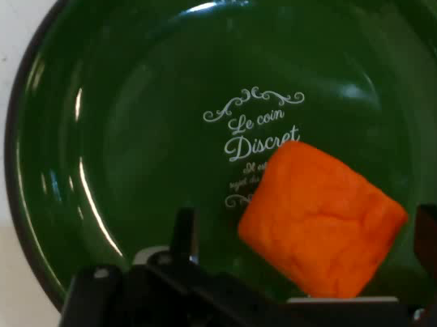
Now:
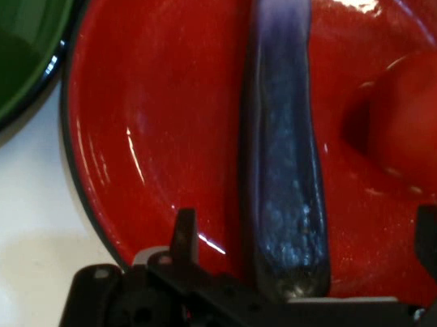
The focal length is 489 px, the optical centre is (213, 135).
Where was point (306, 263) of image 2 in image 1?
out of view
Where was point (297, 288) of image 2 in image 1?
out of view
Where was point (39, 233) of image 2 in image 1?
out of view
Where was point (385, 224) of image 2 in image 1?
out of view
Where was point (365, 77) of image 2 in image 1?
out of view
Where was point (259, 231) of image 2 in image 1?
out of view
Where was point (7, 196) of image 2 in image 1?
out of view
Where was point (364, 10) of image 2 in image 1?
out of view
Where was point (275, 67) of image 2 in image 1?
out of view
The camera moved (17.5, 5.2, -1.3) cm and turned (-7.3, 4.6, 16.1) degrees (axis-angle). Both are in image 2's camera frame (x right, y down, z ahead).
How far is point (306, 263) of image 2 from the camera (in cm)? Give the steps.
Match in image 1: out of view, so can't triangulate
Depth ≈ 22.3 cm
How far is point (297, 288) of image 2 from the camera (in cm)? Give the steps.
Match in image 1: out of view, so can't triangulate
Depth ≈ 22.1 cm
